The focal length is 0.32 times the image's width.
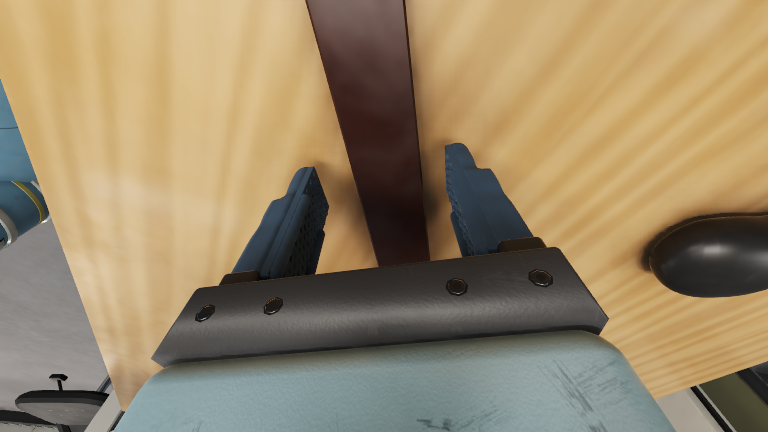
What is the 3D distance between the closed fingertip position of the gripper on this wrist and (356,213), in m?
0.049

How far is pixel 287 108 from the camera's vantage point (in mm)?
148

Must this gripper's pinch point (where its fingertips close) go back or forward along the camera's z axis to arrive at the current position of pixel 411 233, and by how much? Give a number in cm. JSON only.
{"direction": "forward", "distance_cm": 3.6}

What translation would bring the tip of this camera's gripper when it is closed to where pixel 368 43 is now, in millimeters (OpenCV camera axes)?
(-6, -54, -33)

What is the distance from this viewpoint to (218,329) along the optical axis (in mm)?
63

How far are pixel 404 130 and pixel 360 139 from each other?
0.024 meters

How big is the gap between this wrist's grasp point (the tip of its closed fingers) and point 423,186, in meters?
0.038

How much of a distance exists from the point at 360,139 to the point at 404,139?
24 mm

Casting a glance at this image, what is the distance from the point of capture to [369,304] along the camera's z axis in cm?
6.1

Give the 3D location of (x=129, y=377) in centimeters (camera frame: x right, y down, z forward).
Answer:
(-33.9, 21.5, 36.4)

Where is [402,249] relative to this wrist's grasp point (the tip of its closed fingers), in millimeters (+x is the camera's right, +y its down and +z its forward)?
(14, 45, 46)

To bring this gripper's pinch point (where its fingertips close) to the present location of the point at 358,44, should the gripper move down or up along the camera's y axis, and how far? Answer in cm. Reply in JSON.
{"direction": "up", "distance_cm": 5.4}

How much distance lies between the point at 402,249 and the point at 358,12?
140mm

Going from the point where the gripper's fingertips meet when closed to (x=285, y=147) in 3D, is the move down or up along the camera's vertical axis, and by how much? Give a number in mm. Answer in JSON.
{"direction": "up", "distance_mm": 19}

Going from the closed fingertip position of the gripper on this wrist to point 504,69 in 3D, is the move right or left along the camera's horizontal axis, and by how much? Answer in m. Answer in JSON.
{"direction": "right", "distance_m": 0.061}

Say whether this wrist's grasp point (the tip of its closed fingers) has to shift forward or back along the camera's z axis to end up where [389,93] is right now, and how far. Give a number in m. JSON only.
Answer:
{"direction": "back", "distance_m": 0.020}

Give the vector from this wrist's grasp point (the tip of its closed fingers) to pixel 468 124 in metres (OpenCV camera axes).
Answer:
(0.048, -0.030, 0.001)

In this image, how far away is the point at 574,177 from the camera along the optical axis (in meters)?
0.175

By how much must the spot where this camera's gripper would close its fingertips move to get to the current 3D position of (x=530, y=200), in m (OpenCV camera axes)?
(0.100, 0.011, 0.034)

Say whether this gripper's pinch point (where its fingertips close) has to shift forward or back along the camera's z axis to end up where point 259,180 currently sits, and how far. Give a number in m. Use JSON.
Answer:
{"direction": "forward", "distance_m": 0.024}
